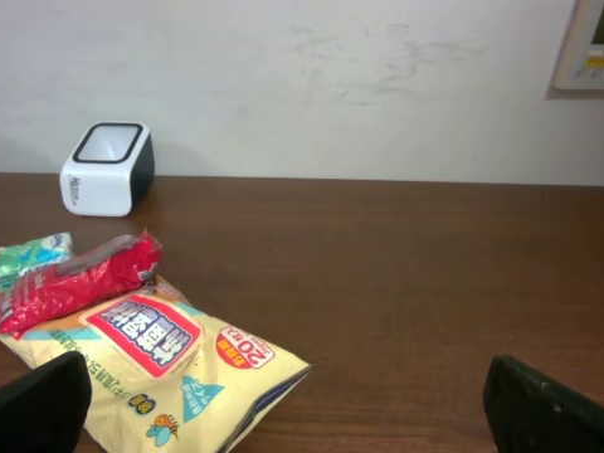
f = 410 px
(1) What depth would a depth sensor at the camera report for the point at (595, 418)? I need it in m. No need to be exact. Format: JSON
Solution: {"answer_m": 0.07}
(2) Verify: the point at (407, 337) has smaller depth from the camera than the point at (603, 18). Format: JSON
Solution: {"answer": true}
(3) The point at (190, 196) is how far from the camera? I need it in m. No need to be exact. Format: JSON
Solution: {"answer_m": 0.56}
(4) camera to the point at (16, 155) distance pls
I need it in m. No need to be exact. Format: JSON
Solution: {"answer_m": 0.61}
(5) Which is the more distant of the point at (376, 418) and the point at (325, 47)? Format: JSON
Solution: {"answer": "point at (325, 47)"}
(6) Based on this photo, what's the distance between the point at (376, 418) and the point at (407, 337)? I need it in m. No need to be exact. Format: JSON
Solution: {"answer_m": 0.08}
